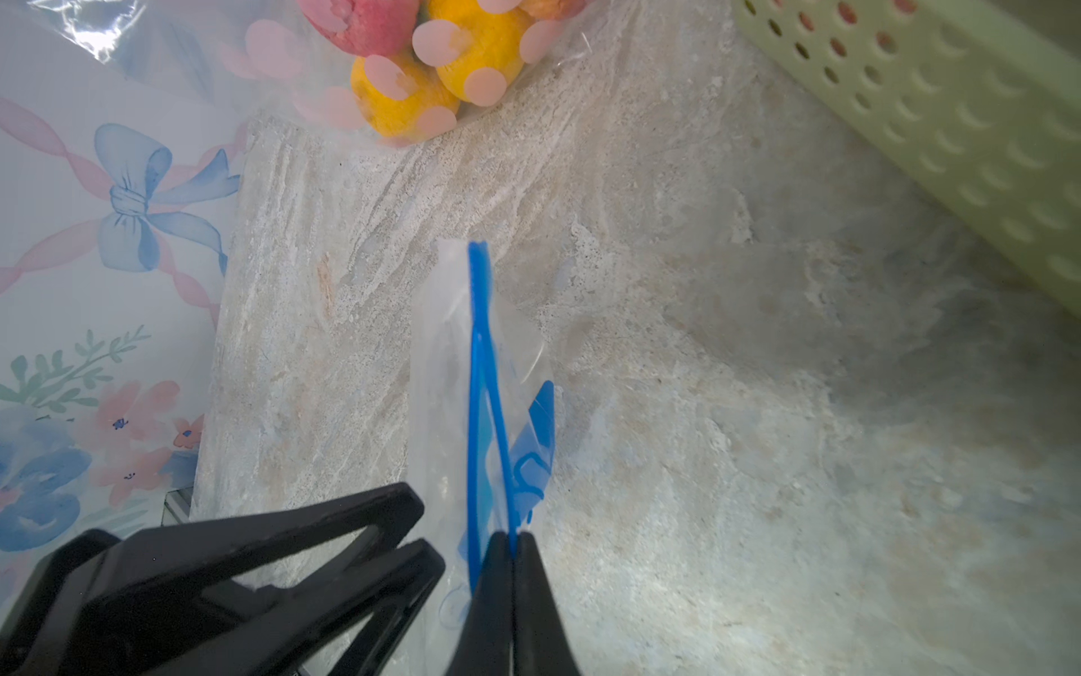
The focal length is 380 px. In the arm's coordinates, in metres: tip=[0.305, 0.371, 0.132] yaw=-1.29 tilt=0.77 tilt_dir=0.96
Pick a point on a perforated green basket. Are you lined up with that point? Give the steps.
Perforated green basket: at (955, 85)
Going straight down, the gripper lands at: (637, 469)
Offset right in the image ≈ 0.102 m
Offset up in the image ≈ 0.114 m
Image right, in the arm's axes = (cos(yaw), sin(yaw)) = (cos(-1.29), sin(-1.29)) = (0.277, -0.961)
Image up, in the arm's axes = (-sin(yaw), cos(yaw)) = (0.961, 0.277)
Move = offset right * image right + offset up * image up = 0.102 * (0.277, -0.961) + 0.114 * (0.961, 0.277) = (0.138, -0.066) m
Target = tip + move = (0.305, 0.371) + (0.138, -0.066) = (0.443, 0.305) m
Distance to move = sqrt(0.138^2 + (-0.066)^2) = 0.153 m
Lined up (within 0.02 m)? 0.153 >= 0.02, so no
